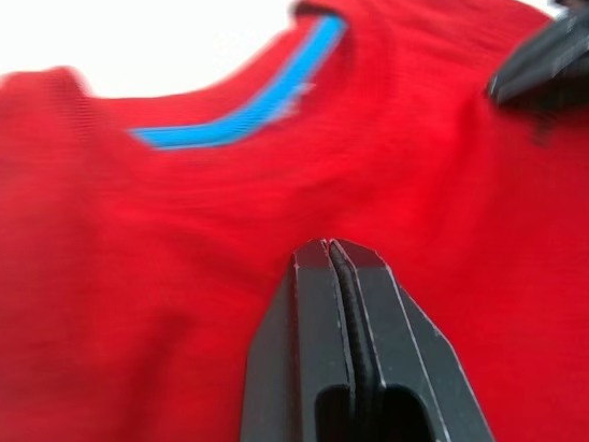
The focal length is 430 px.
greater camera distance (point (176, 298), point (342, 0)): Point (342, 0)
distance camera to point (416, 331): 6.4 cm
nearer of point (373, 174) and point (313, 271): Point (313, 271)
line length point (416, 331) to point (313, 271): 1.9 cm
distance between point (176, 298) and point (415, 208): 6.4 cm
